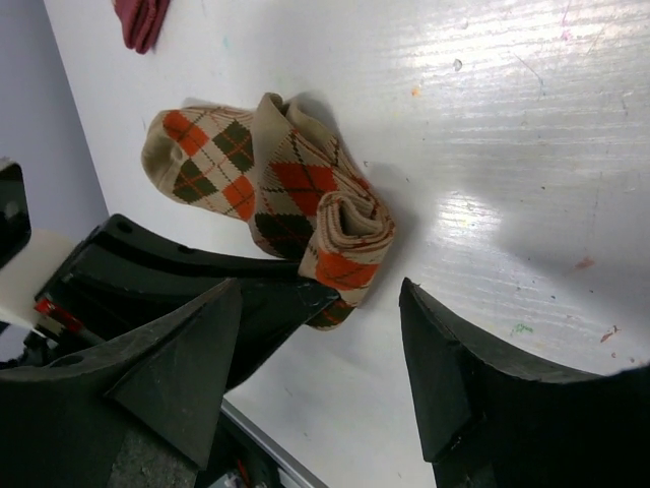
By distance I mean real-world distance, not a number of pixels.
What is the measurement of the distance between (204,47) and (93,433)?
0.870ft

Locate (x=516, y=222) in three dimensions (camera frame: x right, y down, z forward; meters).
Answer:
(0.070, -0.008, 0.152)

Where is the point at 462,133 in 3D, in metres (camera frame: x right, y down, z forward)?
(0.051, -0.042, 0.157)

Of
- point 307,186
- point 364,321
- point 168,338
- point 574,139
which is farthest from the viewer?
point 364,321

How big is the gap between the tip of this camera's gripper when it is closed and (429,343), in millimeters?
54

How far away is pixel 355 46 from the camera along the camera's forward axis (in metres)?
0.179

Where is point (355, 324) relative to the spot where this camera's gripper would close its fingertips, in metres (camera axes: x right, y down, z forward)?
(0.019, 0.032, 0.094)

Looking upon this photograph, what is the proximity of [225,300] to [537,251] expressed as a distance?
11.5 centimetres

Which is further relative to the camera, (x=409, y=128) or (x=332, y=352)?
(x=332, y=352)

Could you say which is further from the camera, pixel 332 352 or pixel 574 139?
pixel 332 352

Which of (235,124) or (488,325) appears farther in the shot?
(235,124)

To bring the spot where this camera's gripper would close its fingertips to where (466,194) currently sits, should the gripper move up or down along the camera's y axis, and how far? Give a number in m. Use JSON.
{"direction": "up", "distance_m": 0.038}

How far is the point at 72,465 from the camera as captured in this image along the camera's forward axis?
6.1cm

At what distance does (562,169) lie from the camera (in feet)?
0.443

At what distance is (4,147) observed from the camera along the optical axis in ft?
1.692

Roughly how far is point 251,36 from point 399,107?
11.1cm

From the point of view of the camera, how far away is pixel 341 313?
218 millimetres

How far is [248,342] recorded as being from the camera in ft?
0.685

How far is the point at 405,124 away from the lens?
6.85 inches

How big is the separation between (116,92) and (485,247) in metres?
0.410

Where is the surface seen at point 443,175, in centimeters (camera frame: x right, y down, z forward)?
(4.7, -2.8, 16.9)

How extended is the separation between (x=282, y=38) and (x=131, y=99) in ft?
0.809

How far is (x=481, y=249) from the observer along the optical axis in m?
0.167

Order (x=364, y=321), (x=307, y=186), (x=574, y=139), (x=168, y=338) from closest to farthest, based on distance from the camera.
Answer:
(x=168, y=338) < (x=574, y=139) < (x=307, y=186) < (x=364, y=321)

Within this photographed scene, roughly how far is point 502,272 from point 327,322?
0.327 ft

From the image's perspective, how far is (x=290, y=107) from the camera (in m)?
0.209

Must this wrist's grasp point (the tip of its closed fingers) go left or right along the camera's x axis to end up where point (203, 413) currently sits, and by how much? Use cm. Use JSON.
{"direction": "left", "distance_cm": 3.1}
